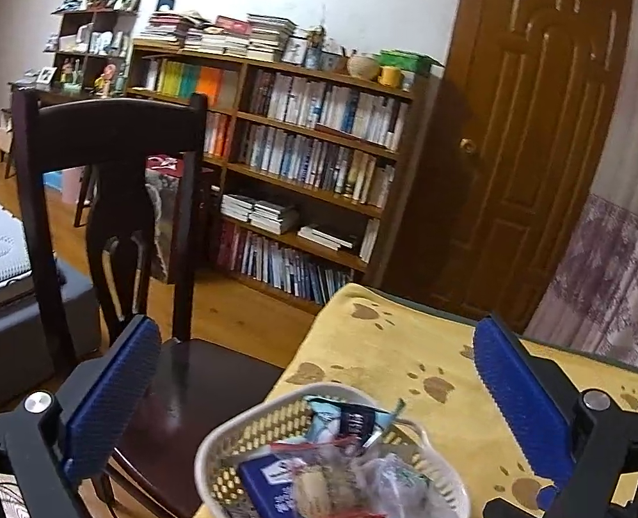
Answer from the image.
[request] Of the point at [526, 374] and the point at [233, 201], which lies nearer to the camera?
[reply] the point at [526, 374]
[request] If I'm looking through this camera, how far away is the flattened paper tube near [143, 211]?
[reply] no flattened paper tube visible
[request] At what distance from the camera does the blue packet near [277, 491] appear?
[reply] around 21 cm
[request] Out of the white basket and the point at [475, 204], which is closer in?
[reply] the white basket
